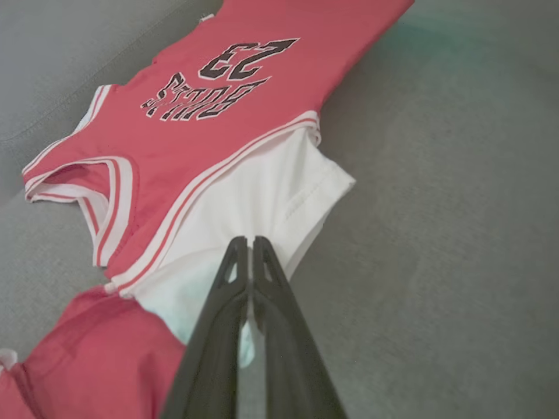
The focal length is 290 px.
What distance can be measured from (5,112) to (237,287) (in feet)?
1.66

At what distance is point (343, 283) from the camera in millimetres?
194

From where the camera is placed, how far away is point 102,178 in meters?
0.24

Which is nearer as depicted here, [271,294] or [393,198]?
[271,294]

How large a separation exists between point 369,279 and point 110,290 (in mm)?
175

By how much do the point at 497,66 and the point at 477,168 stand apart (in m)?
0.15

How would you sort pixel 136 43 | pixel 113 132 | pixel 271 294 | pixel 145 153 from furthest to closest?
pixel 136 43
pixel 113 132
pixel 145 153
pixel 271 294

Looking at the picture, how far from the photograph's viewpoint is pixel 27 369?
14.8 cm

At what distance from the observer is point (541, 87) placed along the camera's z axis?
12.00 inches

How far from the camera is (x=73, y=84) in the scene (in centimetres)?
40.5

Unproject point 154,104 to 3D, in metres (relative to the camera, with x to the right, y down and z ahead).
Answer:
(-0.131, -0.111, 0.289)

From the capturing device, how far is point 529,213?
23.1 cm

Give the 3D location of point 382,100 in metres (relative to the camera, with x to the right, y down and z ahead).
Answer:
(0.097, -0.103, 0.282)

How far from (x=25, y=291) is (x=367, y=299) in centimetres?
25.4

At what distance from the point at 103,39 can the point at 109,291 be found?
0.47 m

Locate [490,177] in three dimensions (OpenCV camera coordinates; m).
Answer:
(0.169, -0.026, 0.244)

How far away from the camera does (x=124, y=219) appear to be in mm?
209

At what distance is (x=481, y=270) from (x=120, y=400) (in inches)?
9.49

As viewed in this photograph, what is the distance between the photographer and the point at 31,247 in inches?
8.52

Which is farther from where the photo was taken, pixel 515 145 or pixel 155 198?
pixel 515 145

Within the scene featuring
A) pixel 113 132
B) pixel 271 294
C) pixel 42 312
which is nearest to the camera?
pixel 271 294

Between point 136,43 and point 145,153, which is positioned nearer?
point 145,153

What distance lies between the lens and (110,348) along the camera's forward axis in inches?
5.98
